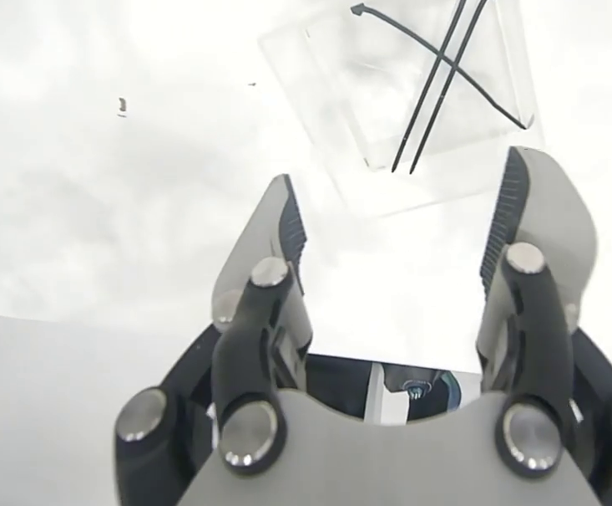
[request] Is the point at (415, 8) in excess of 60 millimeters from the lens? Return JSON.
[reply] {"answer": true}
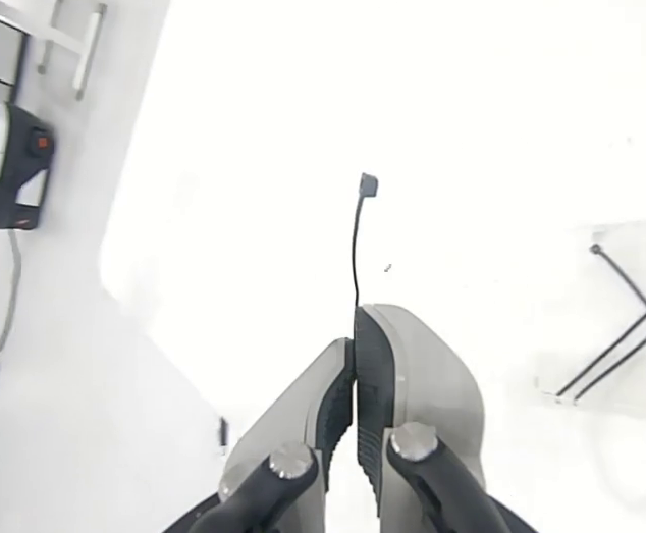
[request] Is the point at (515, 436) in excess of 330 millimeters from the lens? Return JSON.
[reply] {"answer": false}
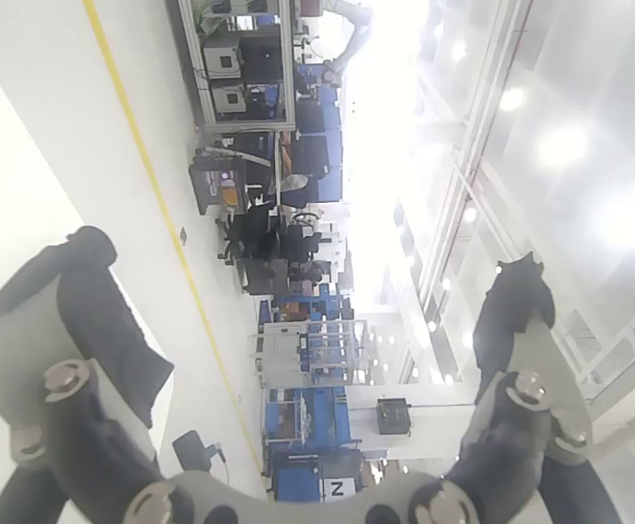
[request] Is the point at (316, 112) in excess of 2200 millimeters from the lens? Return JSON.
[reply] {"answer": true}
